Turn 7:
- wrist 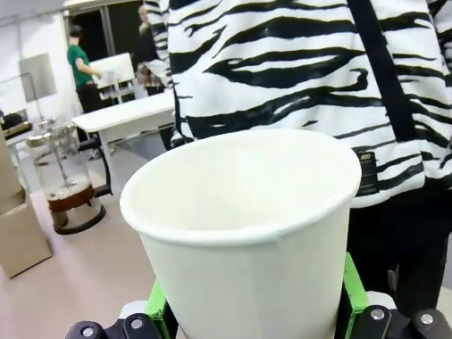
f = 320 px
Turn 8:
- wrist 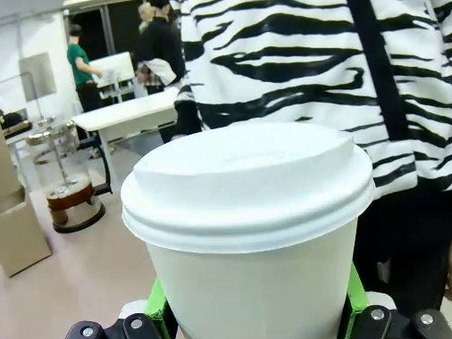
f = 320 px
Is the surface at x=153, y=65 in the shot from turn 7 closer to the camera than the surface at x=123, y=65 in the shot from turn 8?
Yes
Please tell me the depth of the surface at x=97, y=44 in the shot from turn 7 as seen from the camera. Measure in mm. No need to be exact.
5814 mm
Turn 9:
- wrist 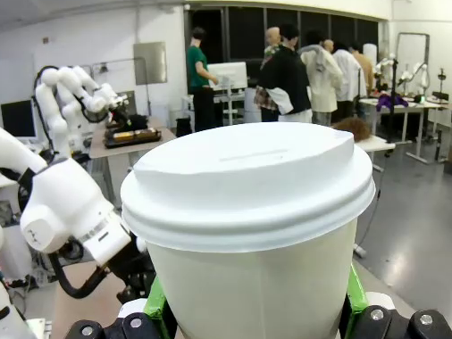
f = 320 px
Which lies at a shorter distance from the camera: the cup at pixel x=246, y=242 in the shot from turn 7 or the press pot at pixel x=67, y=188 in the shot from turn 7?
The cup
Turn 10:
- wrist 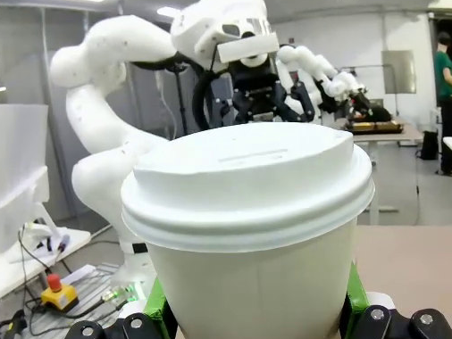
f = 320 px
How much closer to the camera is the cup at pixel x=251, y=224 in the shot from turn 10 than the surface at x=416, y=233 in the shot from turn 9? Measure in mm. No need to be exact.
2400 mm
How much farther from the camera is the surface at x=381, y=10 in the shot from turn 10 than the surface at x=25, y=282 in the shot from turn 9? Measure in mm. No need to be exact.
2965 mm
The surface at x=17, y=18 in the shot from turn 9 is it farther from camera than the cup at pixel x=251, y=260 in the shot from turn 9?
Yes
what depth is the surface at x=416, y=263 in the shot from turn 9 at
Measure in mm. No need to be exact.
2092 mm
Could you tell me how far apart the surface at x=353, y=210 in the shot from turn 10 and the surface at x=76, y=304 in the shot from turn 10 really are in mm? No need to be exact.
922 mm
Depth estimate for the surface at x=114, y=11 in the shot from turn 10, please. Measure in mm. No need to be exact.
3924 mm
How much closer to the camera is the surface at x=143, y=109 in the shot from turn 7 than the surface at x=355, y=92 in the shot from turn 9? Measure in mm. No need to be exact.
2443 mm
